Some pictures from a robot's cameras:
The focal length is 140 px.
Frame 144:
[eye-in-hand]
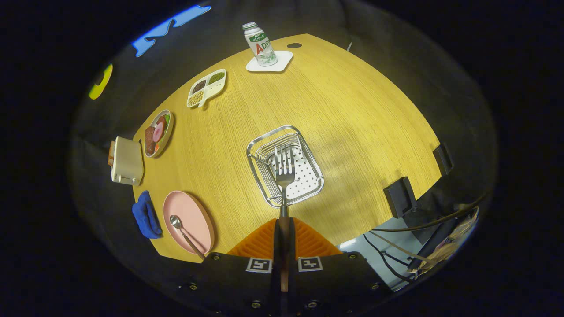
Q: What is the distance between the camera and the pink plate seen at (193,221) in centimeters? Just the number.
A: 29.0
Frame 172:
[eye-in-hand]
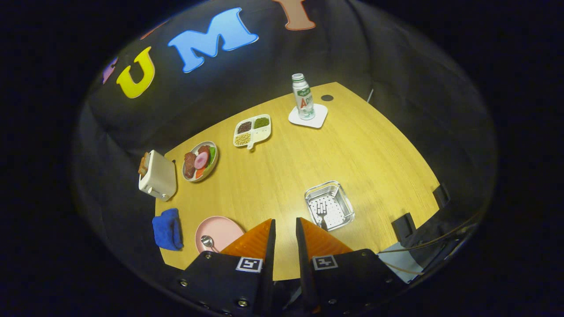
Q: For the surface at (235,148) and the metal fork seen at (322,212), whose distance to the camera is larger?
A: surface at (235,148)
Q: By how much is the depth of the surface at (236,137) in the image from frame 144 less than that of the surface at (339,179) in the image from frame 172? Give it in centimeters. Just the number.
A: 5.8
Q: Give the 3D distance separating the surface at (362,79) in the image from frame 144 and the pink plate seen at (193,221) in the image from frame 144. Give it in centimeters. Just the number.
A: 63.6
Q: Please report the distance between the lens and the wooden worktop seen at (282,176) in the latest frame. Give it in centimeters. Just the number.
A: 42.8
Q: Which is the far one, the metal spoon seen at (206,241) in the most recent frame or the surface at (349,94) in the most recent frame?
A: surface at (349,94) in the most recent frame
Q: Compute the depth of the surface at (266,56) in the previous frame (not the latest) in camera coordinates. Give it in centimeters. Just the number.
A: 32.3
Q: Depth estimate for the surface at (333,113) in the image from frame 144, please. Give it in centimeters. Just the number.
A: 28.2
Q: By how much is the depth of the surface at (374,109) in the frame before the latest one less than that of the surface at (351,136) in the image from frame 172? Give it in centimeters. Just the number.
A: 19.1
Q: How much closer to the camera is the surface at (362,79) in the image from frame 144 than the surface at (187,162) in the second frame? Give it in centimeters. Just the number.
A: 23.8
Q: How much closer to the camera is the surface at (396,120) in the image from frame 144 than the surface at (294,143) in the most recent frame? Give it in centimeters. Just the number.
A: 24.9
